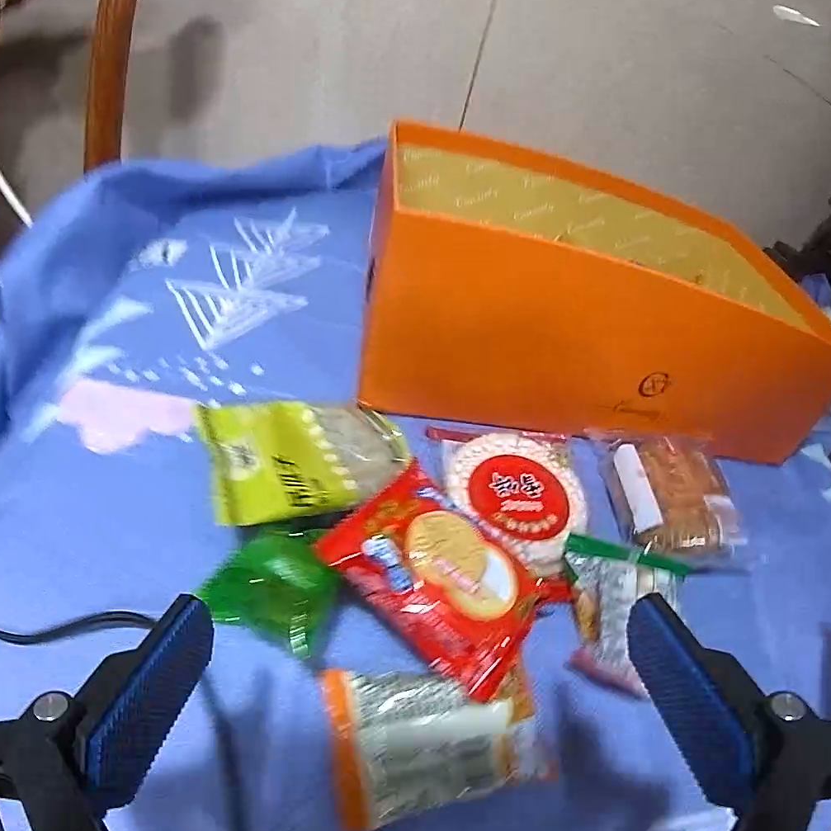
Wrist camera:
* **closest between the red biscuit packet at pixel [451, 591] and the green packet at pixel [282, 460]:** red biscuit packet
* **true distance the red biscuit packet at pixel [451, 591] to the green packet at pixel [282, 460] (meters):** 0.088
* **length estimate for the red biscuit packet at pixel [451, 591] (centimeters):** 7.6
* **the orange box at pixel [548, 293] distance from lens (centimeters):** 21.8
